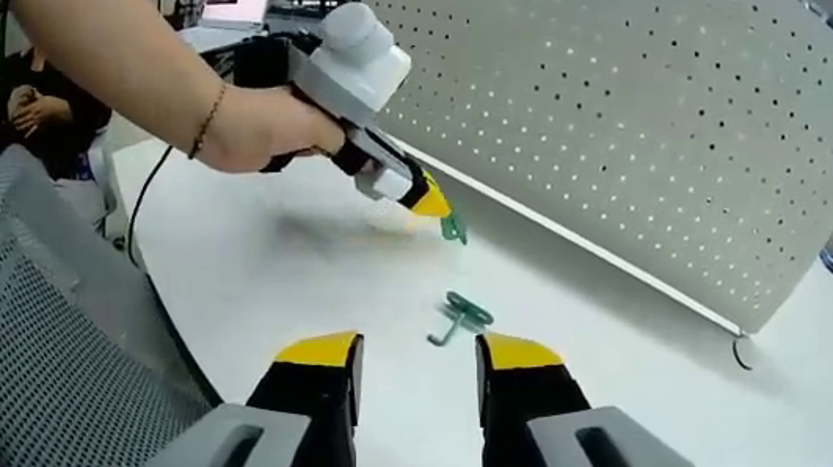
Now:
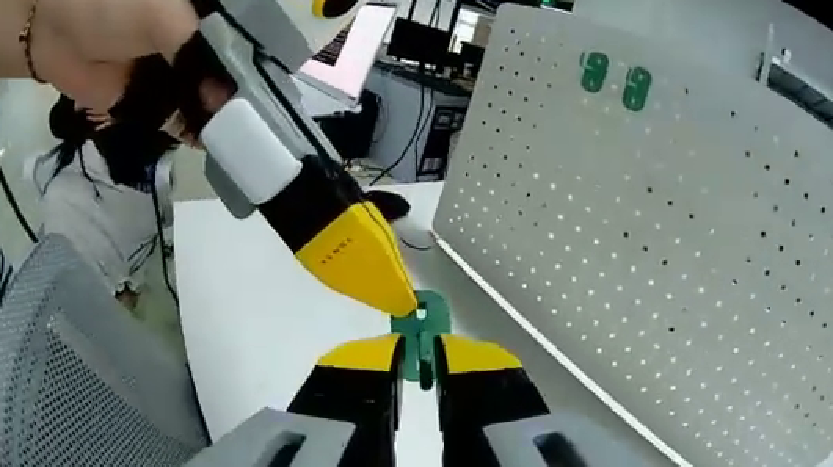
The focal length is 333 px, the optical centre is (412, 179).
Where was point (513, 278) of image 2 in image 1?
[433, 131]
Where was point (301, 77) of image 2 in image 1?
[203, 24]
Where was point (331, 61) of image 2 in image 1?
[233, 0]
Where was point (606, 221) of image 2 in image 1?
[501, 52]
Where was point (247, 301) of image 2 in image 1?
[191, 204]
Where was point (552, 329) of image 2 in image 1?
[482, 169]
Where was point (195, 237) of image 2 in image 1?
[136, 172]
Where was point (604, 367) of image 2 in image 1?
[542, 193]
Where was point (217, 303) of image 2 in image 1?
[165, 213]
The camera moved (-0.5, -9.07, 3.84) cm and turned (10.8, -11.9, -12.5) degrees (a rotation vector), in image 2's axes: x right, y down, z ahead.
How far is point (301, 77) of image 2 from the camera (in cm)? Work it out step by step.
In image 1: (203, 24)
Lens distortion: too large to triangulate
Estimated depth ≈ 83.9 cm
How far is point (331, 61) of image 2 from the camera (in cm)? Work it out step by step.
In image 1: (233, 0)
Lens distortion: too large to triangulate
Estimated depth ≈ 75.2 cm
